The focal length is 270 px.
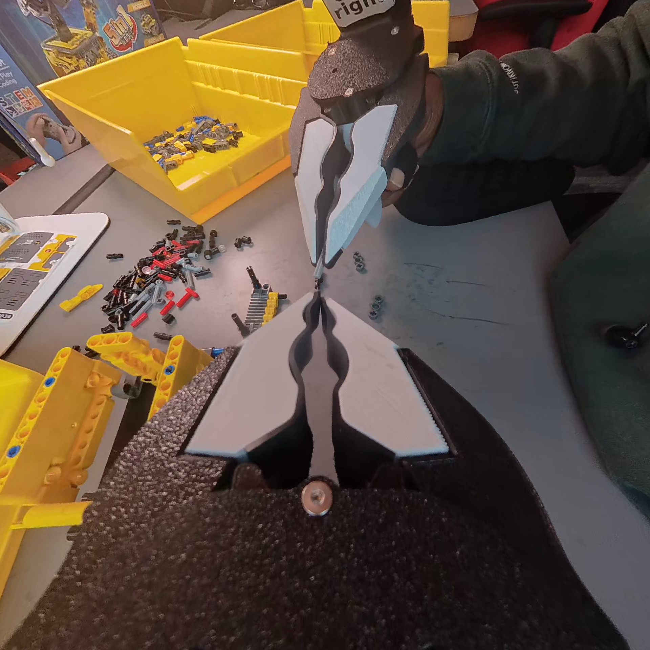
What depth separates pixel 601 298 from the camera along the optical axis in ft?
0.578

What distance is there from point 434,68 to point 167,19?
896 mm

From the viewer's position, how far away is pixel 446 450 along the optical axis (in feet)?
0.212

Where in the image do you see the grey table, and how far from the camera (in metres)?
[457, 274], 0.239 metres

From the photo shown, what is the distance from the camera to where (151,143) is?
444 mm

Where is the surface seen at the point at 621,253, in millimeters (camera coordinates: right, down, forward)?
(186, -45, 172)

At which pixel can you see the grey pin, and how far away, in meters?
(318, 270), 0.172 meters

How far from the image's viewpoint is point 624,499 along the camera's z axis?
5.67 inches

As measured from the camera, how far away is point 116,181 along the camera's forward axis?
405mm

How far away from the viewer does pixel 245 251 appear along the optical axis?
0.288 m

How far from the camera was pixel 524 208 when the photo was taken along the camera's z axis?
274 mm

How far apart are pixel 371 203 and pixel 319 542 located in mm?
168

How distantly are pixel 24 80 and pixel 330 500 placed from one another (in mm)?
691

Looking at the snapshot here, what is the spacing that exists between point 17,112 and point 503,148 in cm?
66.8

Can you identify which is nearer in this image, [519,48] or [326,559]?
[326,559]

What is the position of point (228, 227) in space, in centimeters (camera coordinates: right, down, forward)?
(-11.1, -11.3, 31.5)

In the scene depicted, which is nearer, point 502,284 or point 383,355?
point 383,355

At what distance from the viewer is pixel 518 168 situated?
27.7 cm

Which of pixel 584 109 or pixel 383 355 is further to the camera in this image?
pixel 584 109
